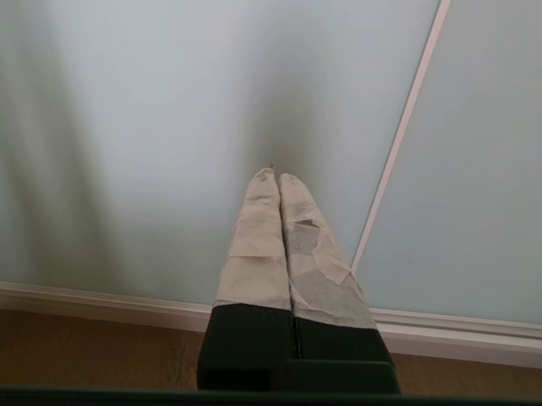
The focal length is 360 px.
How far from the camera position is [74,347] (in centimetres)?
80.9

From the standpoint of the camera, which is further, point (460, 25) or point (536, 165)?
point (536, 165)

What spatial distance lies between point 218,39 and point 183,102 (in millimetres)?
109

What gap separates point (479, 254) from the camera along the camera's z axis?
728mm

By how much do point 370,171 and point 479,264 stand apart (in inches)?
13.04

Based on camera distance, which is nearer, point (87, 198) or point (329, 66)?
point (329, 66)

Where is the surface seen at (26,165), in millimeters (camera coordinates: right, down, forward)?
(-449, -69, 627)

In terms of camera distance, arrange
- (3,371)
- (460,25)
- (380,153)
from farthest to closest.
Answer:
(3,371), (380,153), (460,25)

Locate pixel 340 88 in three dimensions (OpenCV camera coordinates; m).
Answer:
(0.097, -0.163, 0.527)

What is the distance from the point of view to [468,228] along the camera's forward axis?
686 millimetres

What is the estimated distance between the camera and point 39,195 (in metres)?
0.669

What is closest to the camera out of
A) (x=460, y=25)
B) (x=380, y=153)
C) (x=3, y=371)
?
(x=460, y=25)

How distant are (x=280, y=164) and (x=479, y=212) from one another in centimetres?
36.3

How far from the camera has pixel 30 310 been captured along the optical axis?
0.868 metres

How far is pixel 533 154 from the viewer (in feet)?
1.944

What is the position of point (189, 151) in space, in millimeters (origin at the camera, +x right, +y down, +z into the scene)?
(-137, -85, 598)

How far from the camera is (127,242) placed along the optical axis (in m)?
0.736

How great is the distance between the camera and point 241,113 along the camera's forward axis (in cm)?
55.3

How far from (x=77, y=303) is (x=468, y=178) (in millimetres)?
876

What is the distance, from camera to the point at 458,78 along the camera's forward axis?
517 mm

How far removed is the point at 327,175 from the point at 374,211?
118 millimetres

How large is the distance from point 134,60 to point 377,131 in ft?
1.233

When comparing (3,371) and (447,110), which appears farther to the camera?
(3,371)
